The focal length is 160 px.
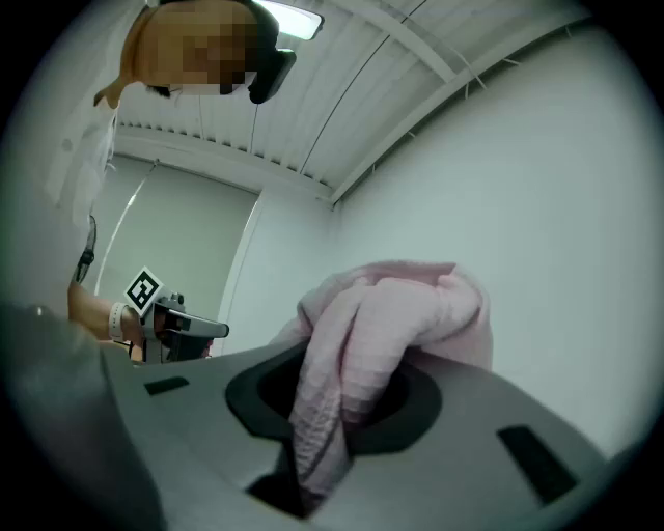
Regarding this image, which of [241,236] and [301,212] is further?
[301,212]

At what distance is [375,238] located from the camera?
127.1 centimetres

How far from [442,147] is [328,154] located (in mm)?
1311

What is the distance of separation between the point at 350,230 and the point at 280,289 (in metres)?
0.992

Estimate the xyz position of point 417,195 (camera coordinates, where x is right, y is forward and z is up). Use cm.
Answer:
(57.8, 96.2, 45.9)

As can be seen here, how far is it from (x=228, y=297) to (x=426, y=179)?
1.951 meters

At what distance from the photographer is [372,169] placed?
5.274 feet

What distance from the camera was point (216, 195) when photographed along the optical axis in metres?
1.612

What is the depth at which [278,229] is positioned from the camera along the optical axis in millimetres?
1786

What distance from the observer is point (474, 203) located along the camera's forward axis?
1.941 ft

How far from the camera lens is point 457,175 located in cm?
69.8

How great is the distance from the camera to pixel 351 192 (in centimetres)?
197.4

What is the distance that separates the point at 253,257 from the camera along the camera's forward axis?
61.94 inches

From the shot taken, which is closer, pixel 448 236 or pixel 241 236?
pixel 448 236

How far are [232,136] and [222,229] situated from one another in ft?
4.062

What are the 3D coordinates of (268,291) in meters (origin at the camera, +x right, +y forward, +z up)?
(-0.684, 1.552, -0.314)

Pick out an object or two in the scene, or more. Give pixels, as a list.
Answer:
- pink cloth (389,323)

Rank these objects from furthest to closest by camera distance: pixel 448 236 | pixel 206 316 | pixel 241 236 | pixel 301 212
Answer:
1. pixel 301 212
2. pixel 241 236
3. pixel 206 316
4. pixel 448 236
